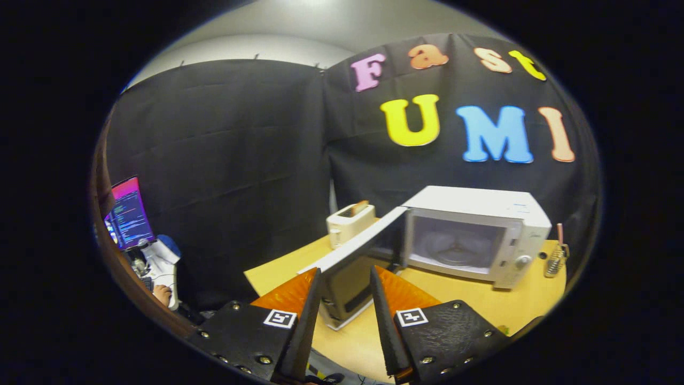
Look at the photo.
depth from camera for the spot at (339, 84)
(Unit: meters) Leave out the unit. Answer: 0.940
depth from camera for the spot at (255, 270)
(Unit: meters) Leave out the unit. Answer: 0.568
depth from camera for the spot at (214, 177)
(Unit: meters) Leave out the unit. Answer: 0.703
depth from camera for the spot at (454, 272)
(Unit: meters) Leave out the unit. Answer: 0.401
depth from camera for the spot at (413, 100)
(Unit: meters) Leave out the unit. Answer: 0.703
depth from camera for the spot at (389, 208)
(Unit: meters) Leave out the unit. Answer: 0.969
